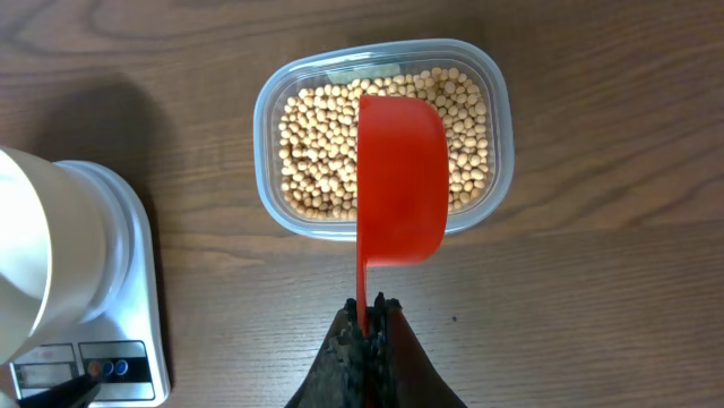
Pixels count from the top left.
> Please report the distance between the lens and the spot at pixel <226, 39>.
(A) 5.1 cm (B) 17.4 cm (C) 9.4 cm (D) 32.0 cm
D
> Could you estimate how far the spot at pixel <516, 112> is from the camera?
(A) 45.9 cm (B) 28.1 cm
B
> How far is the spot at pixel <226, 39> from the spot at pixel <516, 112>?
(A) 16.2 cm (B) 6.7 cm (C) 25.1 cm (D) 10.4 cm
C
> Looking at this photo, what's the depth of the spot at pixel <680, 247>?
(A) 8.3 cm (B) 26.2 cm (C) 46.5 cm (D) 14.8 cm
B
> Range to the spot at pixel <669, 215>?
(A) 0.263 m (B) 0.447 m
A
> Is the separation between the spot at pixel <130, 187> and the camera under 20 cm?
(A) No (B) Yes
A
